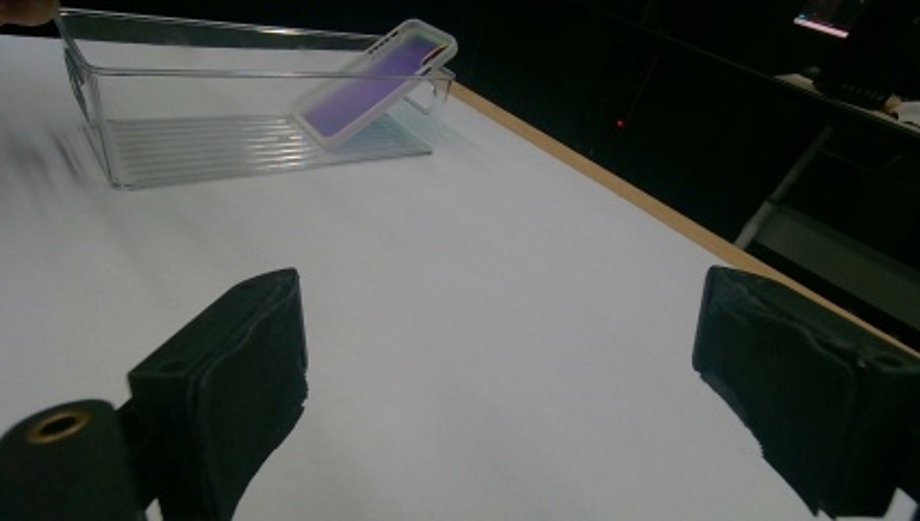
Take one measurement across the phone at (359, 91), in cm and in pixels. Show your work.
True size ≈ 14.6 cm
Opposite edges: (309, 129), (441, 30)
Size in the image = √((441 − 309)² + (129 − 30)²) = 165 px
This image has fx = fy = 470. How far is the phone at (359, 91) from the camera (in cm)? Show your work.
Depth = focal length × true size / size in the image = 470 × 14.6 / 165 = 41.6 cm
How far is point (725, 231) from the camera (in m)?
1.52
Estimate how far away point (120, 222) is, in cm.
26.1
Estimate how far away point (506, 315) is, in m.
0.28
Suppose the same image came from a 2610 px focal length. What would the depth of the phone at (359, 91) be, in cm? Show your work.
Depth = focal length × true size / size in the image = 2610 × 14.6 / 165 = 230.9 cm
